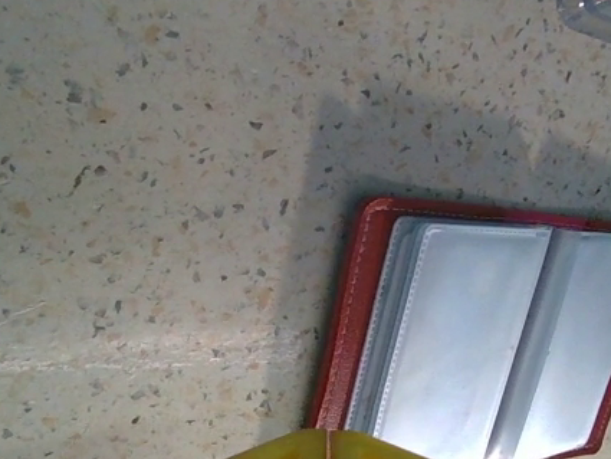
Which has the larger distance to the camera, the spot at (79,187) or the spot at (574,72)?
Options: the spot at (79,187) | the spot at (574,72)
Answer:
the spot at (574,72)
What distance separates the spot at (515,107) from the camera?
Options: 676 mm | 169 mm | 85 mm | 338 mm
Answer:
169 mm
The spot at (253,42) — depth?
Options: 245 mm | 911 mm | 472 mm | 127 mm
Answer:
127 mm
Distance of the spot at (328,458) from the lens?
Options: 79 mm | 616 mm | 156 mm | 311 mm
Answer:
79 mm
